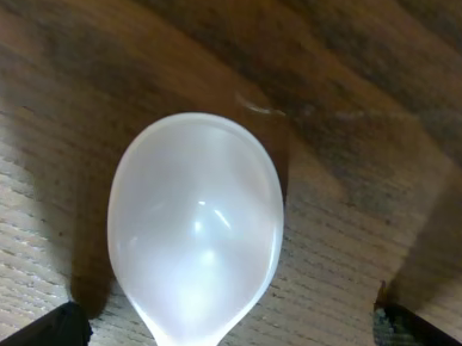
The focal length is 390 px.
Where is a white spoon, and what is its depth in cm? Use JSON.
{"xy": [196, 197], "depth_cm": 7.4}
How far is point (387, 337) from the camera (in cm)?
8.8
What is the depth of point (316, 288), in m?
0.092
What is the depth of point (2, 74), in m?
0.066
